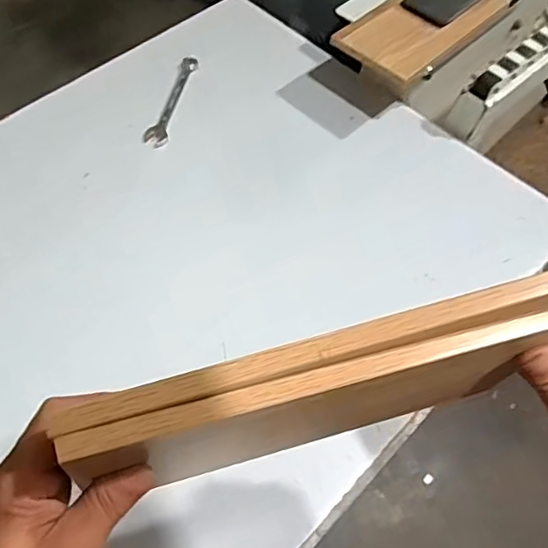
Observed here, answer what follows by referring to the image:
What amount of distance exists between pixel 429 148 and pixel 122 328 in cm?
54.7

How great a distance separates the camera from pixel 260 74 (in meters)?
0.924

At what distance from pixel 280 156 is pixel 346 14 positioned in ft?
0.931

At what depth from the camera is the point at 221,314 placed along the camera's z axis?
0.807 m

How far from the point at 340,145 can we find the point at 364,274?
21.0 cm

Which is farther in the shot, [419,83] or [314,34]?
[314,34]

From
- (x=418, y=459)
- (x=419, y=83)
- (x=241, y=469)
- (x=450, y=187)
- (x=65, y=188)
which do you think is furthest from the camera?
(x=418, y=459)

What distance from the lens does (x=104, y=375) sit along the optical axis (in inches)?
29.55

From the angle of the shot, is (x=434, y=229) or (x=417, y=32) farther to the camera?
(x=417, y=32)

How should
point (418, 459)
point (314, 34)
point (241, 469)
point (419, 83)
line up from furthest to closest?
point (418, 459) → point (314, 34) → point (419, 83) → point (241, 469)

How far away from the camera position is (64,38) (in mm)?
2503

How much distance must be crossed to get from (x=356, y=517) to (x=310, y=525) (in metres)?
0.909

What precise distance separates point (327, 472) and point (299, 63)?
0.685 m

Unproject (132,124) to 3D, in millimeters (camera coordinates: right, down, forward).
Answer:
(-210, -219, 798)

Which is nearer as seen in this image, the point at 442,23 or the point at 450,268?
the point at 450,268

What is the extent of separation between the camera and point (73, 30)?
2524 mm

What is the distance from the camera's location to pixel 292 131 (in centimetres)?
85.9

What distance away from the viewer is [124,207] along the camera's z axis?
2.554 feet

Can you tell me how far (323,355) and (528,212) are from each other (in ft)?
2.259

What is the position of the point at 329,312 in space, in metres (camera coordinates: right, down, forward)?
(0.079, 0.057, 0.792)

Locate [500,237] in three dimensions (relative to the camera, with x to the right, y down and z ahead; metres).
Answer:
(0.317, -0.049, 0.808)

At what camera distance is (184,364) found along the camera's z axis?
792 mm

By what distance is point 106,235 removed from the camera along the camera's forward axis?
2.525ft
